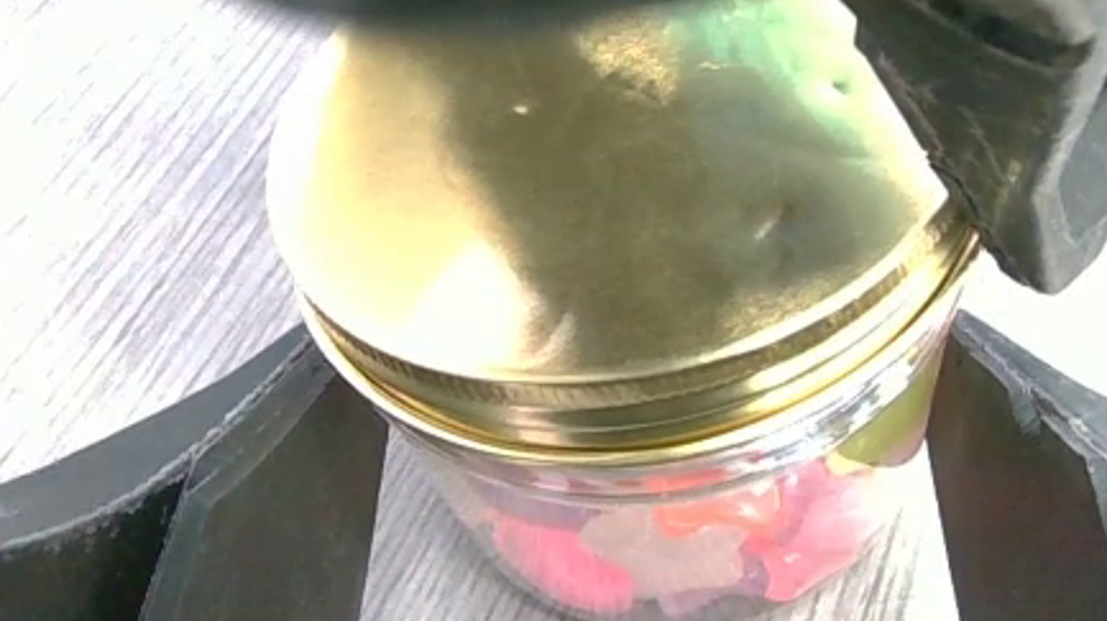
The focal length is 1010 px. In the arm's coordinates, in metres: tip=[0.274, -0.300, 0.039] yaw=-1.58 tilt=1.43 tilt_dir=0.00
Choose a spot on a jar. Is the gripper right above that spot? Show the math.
Jar: at (635, 261)
Spot straight below the gripper: (662, 307)
Gap right in the image ≈ 0.000 m
Gap up in the image ≈ -0.020 m (measured parallel to the ground, though from here the point appears above the landing spot)
Image right, in the arm's axes = (cos(yaw), sin(yaw)) = (cos(-1.58), sin(-1.58)) = (-0.009, -1.000)
Image up, in the arm's axes = (-sin(yaw), cos(yaw)) = (1.000, -0.009)
Move = gap right * image right + gap up * image up = 0.000 * (-0.009, -1.000) + (-0.020) * (1.000, -0.009) = (-0.020, 0.000) m
Goal = tip + move = (0.274, -0.300) + (-0.020, 0.000) = (0.254, -0.300) m
Length of the move = sqrt((-0.020)^2 + 0.000^2) = 0.02000 m
Lined up (within 0.02 m)? 0.02000 >= 0.02, so no
